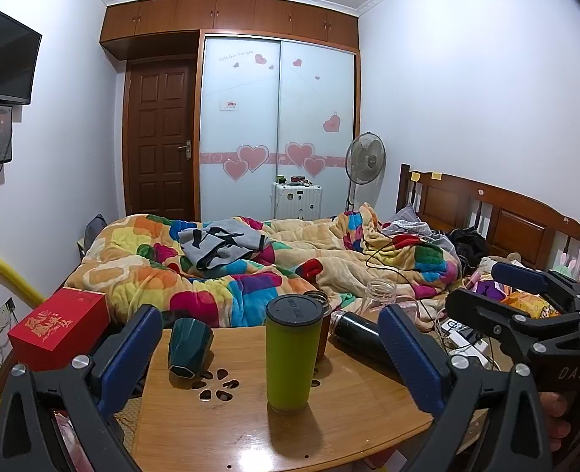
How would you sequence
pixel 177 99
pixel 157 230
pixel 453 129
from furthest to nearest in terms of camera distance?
pixel 177 99
pixel 453 129
pixel 157 230

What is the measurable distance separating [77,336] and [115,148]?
2.667 meters

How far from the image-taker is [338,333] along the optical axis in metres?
0.464

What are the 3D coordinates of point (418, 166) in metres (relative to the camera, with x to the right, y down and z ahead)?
(0.937, -0.493, 1.677)

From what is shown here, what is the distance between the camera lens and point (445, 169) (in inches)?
55.97

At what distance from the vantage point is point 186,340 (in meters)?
0.366

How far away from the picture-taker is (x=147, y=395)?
0.994 ft

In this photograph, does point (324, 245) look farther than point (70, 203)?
No

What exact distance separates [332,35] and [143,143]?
230.8 cm

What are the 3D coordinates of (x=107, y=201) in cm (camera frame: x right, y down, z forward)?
(-187.9, -35.8, 221.1)

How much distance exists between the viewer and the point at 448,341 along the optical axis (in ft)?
2.245

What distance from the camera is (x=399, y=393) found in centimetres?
34.7

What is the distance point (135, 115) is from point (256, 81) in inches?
56.25

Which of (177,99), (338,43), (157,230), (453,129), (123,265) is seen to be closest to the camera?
(123,265)

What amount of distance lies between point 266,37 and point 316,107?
0.830 metres

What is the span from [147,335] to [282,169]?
2.342m

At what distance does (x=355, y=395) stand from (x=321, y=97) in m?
2.437

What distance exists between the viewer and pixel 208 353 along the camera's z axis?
16.71 inches

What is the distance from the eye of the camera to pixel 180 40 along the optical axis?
5.938 ft

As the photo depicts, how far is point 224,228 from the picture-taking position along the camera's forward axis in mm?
1080

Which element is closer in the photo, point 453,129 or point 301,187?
point 453,129

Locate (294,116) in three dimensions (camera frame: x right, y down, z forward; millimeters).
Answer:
(54, -1090, 2216)
